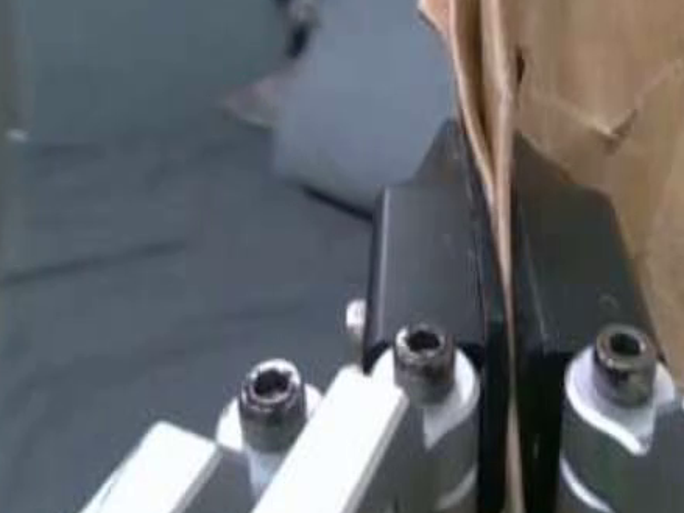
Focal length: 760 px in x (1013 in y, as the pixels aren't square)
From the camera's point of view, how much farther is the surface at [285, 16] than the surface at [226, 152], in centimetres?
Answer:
40.7 centimeters.
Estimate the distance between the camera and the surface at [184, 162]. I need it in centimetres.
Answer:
114.4 centimeters.
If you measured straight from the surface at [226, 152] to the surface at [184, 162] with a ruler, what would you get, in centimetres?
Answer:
7.3 centimeters.
